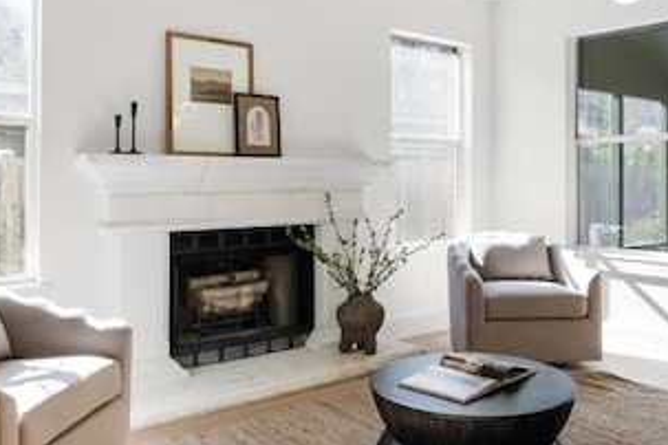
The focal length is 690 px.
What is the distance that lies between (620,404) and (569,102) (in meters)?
2.44

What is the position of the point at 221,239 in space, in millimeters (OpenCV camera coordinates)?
(-652, 88, 4212)

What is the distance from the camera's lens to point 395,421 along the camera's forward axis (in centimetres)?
243

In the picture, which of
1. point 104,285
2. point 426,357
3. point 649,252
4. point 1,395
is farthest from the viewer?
point 649,252

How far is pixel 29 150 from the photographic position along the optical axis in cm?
365

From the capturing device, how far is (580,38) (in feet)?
16.4

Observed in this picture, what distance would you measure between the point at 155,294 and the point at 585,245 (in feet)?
10.1

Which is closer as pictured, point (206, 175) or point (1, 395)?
point (1, 395)

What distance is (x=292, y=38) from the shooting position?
4460 millimetres

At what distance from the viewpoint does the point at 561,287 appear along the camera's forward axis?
13.8 feet

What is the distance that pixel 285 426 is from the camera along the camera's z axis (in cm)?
330

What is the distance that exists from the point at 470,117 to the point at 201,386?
116 inches

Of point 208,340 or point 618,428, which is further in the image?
point 208,340

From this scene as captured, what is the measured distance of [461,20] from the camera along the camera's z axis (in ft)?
17.4

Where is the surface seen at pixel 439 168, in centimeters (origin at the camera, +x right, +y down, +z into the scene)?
(84, -43, 536)

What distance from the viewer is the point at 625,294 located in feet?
15.4

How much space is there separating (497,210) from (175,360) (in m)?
2.86

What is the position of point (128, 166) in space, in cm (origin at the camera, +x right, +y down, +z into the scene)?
(-105, -30, 370)

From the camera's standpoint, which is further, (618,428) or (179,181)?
(179,181)

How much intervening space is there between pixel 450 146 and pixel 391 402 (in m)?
3.33

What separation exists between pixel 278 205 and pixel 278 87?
2.50 feet

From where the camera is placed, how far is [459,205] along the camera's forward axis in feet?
17.9

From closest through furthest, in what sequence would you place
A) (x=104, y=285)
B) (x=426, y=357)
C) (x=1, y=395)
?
(x=1, y=395) → (x=426, y=357) → (x=104, y=285)
